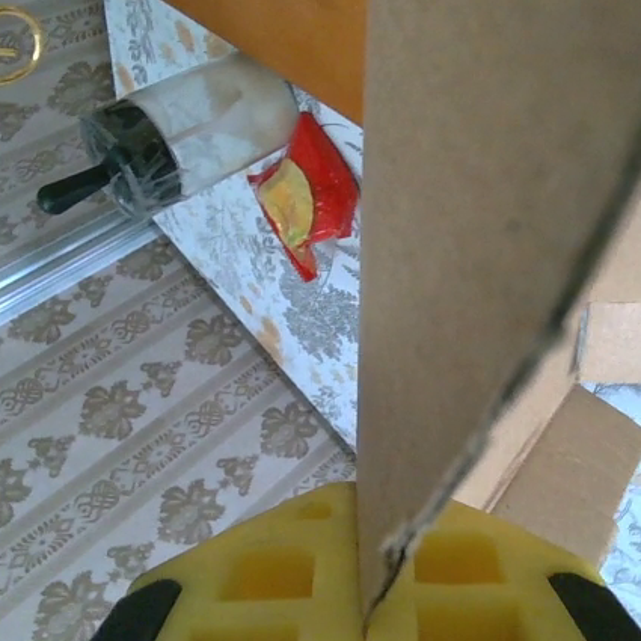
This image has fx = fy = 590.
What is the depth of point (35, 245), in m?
0.666
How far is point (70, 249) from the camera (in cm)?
68.9
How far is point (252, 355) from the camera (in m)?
0.715
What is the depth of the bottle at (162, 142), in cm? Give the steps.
True span ~ 6.1 cm
Opposite edges: (137, 90), (188, 196)
Span in the image = sqrt((188 - 137)**2 + (196 - 90)**2) = 118 px
Depth = focal length * true span / span in the image = 590 * 6.1 / 118 = 30.5 cm
